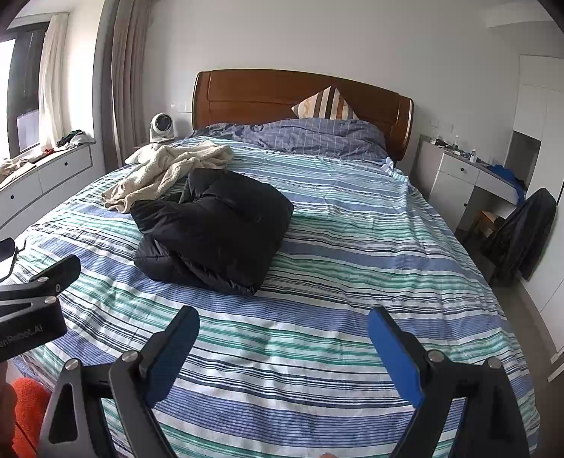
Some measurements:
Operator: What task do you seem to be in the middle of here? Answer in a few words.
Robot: Tidying clothes on a bed
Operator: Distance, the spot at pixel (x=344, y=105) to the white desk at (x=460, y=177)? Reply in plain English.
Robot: ~1.08 metres
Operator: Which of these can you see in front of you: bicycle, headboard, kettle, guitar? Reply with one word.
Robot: Headboard
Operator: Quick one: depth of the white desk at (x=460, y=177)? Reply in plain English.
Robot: Estimated at 1.42 metres.
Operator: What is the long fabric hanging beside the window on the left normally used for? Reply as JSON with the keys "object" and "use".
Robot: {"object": "curtain", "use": "covering a window to block light and give privacy"}
